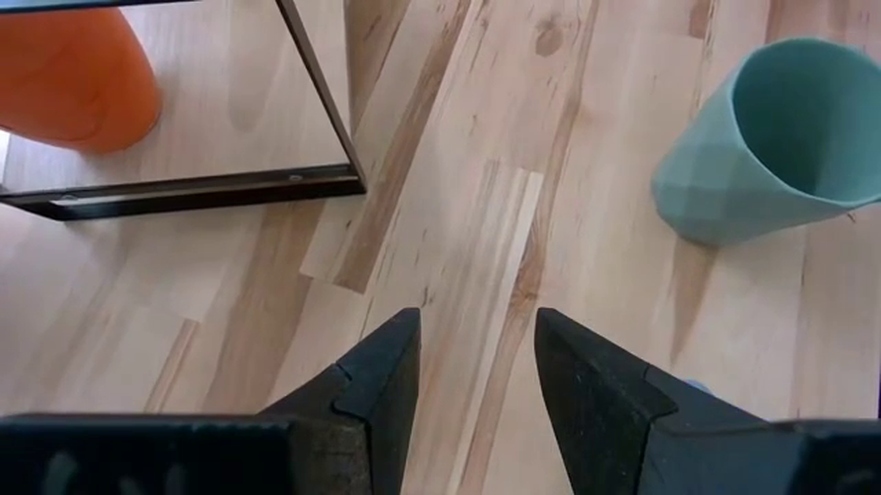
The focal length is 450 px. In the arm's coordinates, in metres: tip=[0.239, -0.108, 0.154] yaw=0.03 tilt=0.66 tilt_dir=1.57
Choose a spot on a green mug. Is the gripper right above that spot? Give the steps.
Green mug: pixel (805, 157)
Going straight down, the gripper lands at: (454, 368)
Offset right in the image: about 0.203 m
Offset up in the image: about 0.116 m
Image right, in the arm's axes = (cos(yaw), sin(yaw)) = (cos(0.03), sin(0.03)) = (1.000, 0.030)
Image up, in the arm's axes = (-sin(yaw), cos(yaw)) = (-0.030, 1.000)
Move = offset right * image right + offset up * image up = 0.203 * (1.000, 0.030) + 0.116 * (-0.030, 1.000) = (0.200, 0.122) m
Target = tip + move = (0.239, -0.108) + (0.200, 0.122) = (0.439, 0.014) m
Distance to move = sqrt(0.200^2 + 0.122^2) = 0.234 m
Lined up (within 0.02 m)? 0.234 >= 0.02, so no
